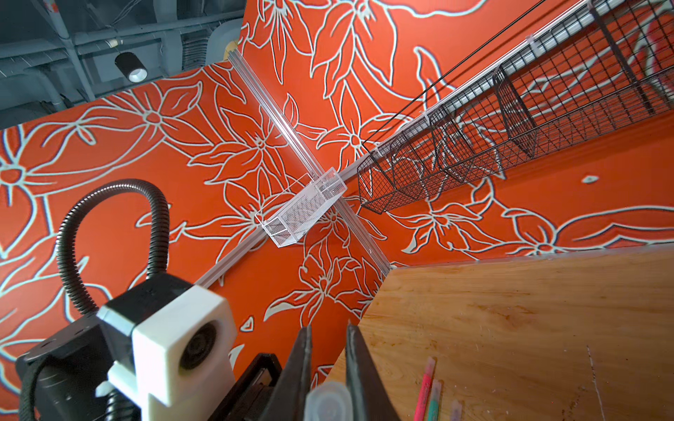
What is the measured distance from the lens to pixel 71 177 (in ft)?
1.782

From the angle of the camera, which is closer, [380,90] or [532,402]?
[532,402]

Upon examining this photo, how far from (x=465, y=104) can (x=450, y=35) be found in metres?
0.124

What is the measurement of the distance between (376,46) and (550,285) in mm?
593

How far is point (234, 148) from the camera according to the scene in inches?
30.09

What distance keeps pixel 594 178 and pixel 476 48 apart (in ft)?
1.020

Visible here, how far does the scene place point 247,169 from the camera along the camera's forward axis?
0.769 meters

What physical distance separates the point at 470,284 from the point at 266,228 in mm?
574

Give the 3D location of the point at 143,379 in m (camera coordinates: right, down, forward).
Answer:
(-0.073, 0.065, 0.093)

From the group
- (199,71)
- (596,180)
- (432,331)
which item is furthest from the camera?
(199,71)

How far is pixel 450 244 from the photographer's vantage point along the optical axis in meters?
0.708

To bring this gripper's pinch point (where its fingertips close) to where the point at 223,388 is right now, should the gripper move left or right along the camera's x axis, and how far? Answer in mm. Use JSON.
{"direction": "left", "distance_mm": 61}

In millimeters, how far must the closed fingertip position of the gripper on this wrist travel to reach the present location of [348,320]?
803

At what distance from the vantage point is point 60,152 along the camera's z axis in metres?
0.544

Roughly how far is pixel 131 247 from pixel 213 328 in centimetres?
62.7

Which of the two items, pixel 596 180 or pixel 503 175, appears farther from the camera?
pixel 503 175

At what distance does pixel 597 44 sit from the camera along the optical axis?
34.2cm

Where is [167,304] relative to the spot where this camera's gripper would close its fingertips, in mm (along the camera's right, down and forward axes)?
(-70, -9, 9)

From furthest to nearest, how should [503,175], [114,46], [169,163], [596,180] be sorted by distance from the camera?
[114,46] > [169,163] > [503,175] > [596,180]

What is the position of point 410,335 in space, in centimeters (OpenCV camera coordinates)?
(20.7, 31.6, 60.0)

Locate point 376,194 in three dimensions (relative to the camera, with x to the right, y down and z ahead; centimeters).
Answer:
(15.4, -2.7, 77.4)

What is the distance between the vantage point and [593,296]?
40.6 cm

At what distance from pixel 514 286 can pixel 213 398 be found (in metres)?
0.614

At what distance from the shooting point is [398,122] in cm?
59.8

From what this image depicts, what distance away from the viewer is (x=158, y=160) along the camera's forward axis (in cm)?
64.3

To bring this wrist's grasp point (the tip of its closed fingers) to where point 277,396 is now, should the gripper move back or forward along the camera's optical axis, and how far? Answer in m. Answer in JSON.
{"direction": "back", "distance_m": 0.032}

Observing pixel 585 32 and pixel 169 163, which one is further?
pixel 169 163
